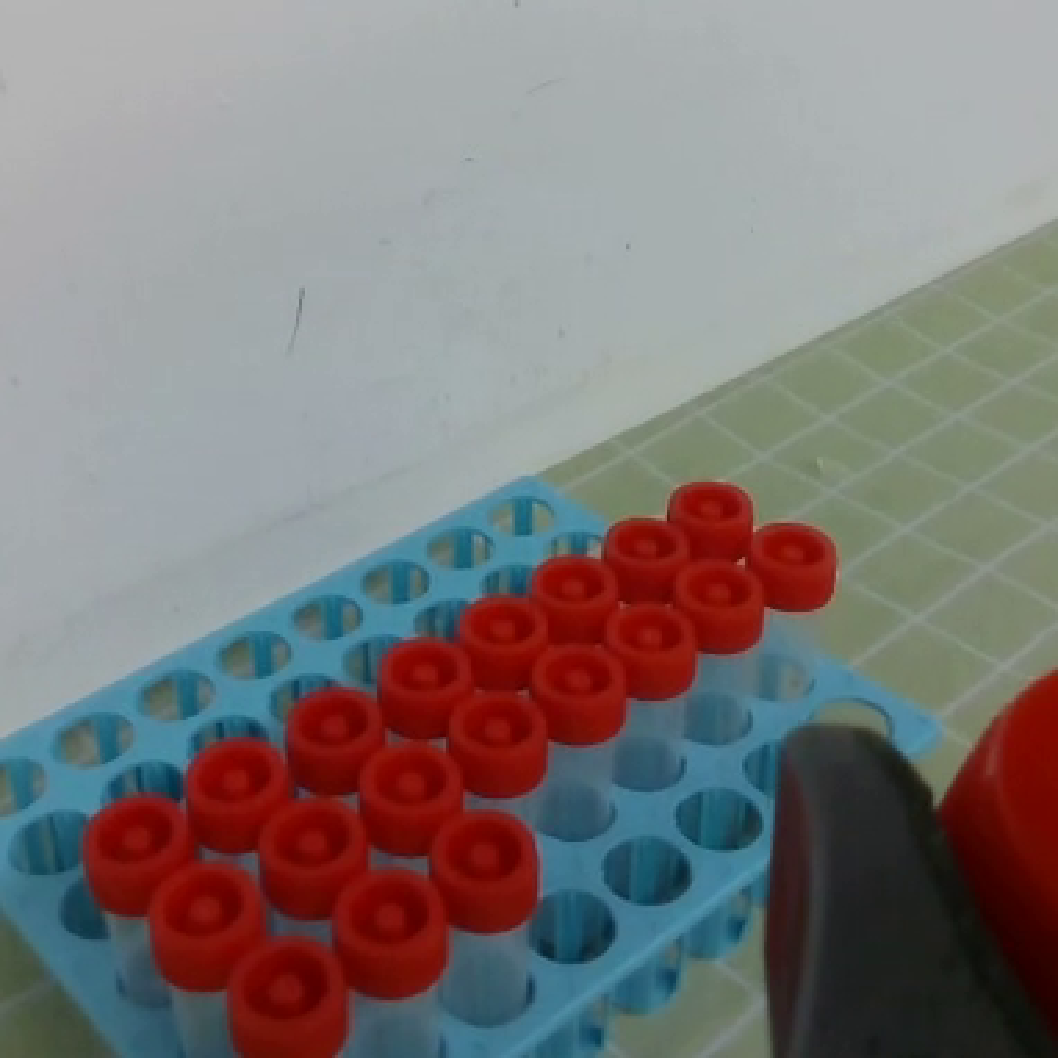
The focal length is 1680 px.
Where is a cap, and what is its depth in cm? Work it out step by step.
Pixel: (137, 840)
Endpoints: (92, 895), (173, 804)
Span in the image = sqrt((173 - 92)^2 + (895 - 804)^2) = 122 px
Actual span: about 3.3 cm
Depth = focal length * actual span / span in the image = 1680 * 3.3 / 122 = 45.4 cm
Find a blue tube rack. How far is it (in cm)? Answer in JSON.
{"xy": [660, 893], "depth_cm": 50.5}
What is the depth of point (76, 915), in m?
0.528
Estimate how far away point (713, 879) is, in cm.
49.4
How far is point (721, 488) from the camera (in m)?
0.564
